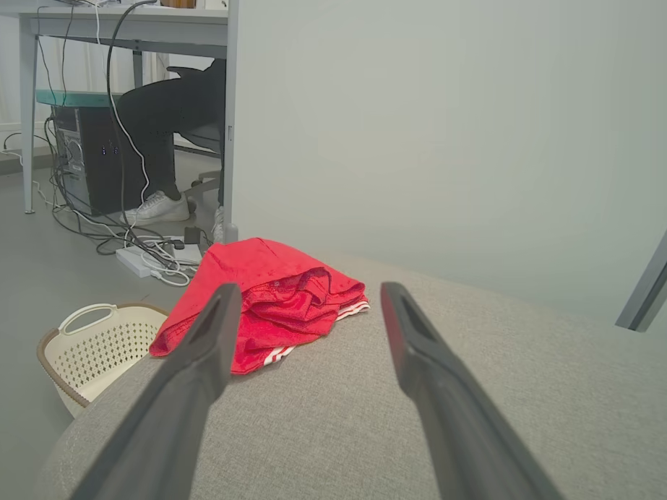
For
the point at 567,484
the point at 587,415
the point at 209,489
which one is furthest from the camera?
the point at 587,415

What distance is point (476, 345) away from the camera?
0.388 meters

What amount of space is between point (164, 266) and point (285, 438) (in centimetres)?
109.8

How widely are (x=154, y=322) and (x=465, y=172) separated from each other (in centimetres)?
74.8

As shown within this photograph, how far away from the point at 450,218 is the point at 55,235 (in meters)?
1.466

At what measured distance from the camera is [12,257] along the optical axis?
1.158 m

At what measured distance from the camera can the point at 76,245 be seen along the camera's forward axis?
4.244 feet

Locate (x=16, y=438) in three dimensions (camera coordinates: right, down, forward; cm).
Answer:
(-59.4, 35.2, 59.8)

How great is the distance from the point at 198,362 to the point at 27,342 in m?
1.073

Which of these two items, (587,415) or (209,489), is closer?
(209,489)

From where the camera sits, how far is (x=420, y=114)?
2.515 ft

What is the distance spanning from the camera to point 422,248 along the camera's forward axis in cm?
85.3

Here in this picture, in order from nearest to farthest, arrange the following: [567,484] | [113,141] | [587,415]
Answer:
1. [567,484]
2. [587,415]
3. [113,141]

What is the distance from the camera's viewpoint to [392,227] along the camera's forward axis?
862mm

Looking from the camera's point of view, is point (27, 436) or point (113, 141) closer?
point (27, 436)

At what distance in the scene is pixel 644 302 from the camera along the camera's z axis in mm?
745

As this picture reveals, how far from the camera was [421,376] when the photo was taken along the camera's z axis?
77 mm

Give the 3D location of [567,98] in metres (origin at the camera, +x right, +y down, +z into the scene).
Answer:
(0.434, -0.281, 0.678)

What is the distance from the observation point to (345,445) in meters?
0.260

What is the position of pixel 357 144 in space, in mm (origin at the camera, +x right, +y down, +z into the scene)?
(54, -239, 826)

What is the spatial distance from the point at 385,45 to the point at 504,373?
0.671m

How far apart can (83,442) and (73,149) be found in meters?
1.467

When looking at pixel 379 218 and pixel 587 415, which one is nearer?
pixel 587 415
